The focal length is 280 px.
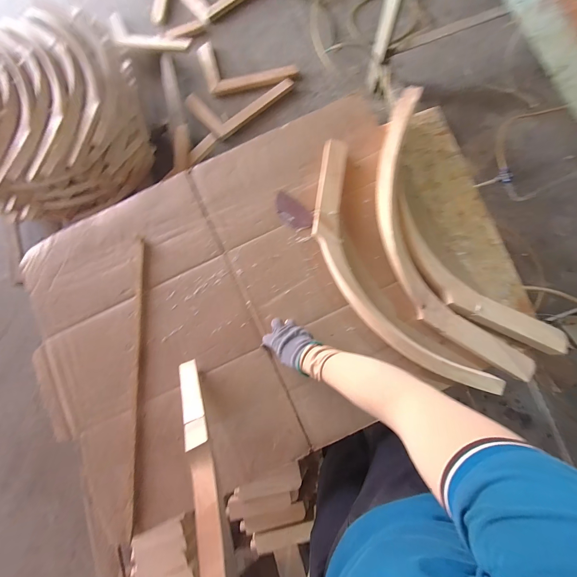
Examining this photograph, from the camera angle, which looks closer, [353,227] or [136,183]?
[353,227]

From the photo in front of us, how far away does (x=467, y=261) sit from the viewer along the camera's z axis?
24.78 inches

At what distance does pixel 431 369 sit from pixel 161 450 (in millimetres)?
613

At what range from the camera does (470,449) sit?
218 millimetres

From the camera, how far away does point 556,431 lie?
1.036m

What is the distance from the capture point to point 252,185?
682mm

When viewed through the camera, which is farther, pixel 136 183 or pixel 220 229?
pixel 136 183

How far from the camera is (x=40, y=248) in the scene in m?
0.718

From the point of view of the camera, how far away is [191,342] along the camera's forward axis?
0.639 meters

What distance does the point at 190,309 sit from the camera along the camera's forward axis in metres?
0.652

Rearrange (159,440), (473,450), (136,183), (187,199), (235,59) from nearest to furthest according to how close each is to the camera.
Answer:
(473,450) → (159,440) → (187,199) → (136,183) → (235,59)

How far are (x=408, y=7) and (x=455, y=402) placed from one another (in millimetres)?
2122

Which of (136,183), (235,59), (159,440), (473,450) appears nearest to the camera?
(473,450)

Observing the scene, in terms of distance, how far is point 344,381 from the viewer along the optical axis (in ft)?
1.321

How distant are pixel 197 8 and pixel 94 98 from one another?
4.175 ft

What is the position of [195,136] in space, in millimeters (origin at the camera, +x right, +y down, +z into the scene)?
(-539, -879, 1605)

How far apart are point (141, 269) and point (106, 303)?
0.124m

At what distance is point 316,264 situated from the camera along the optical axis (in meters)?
0.645

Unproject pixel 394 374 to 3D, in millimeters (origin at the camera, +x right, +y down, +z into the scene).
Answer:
(133, 108, 349)

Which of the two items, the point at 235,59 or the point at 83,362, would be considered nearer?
the point at 83,362

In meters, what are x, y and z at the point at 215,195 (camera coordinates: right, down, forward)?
(-0.182, -0.231, 0.685)

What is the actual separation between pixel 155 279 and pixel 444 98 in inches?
63.79

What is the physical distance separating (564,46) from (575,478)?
0.907m
